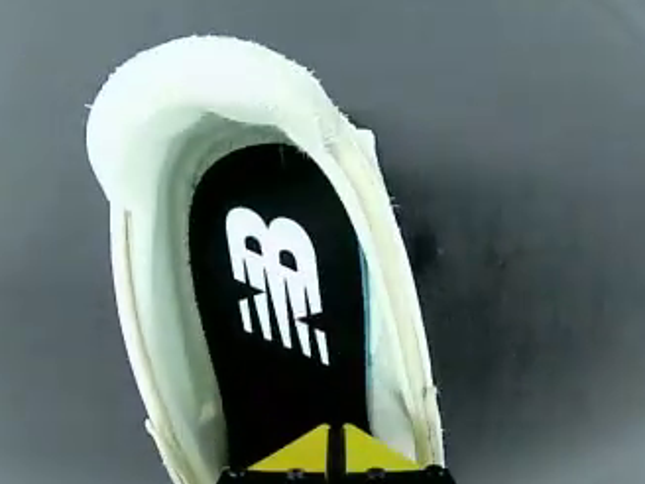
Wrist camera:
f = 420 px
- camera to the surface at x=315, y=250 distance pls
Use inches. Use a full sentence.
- The camera sees the surface at x=315, y=250 at a depth of 4.8 inches.
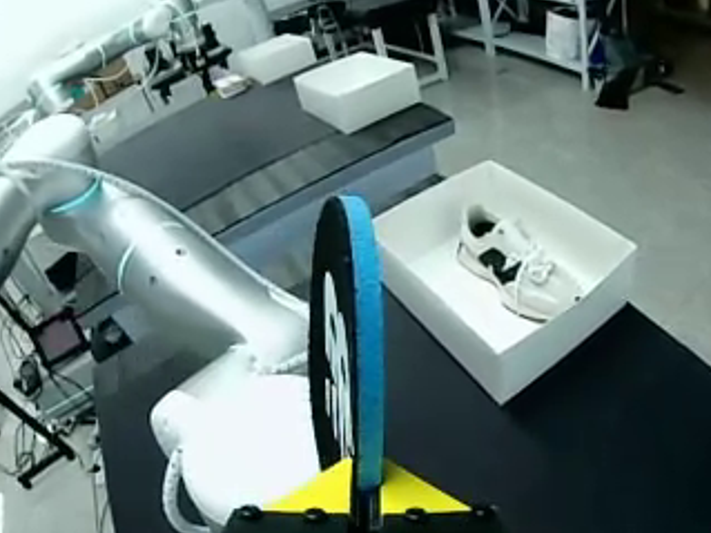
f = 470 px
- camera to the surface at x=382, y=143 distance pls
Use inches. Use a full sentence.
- The camera sees the surface at x=382, y=143 at a depth of 54.8 inches.
